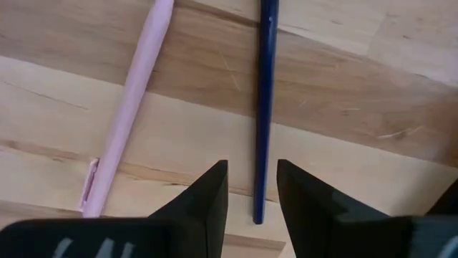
- How far is the dark blue pencil at <269, 36> from the fingertips, broken down into sideways, up-down and forward-back?
Options: 0.5 cm right; 5.8 cm down; 1.5 cm forward | 0.5 cm right; 5.8 cm up; 1.5 cm forward
- 0.5 cm right; 5.8 cm up; 1.5 cm forward
- How far is the pale pink stick at <154, 27> from the fingertips, broken down into sideways, up-down and forward-back?
Options: 4.4 cm right; 6.2 cm down; 1.2 cm forward | 4.4 cm left; 6.2 cm down; 1.2 cm forward | 4.4 cm left; 6.2 cm up; 1.2 cm forward | 4.4 cm right; 6.2 cm up; 1.2 cm forward
- 4.4 cm left; 6.2 cm up; 1.2 cm forward
